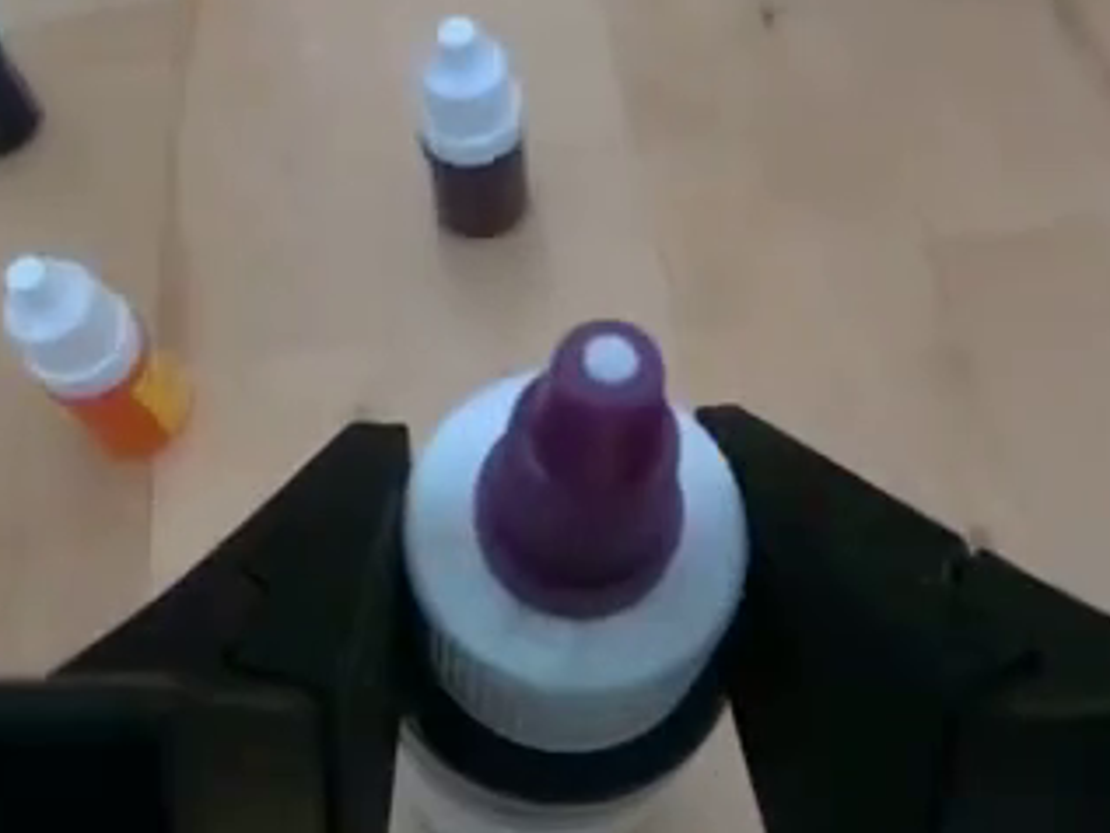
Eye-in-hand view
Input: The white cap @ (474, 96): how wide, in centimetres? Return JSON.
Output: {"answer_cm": 1.7}
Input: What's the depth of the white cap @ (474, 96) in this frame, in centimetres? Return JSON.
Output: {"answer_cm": 18.6}
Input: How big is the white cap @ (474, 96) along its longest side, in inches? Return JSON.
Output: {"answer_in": 1.0}
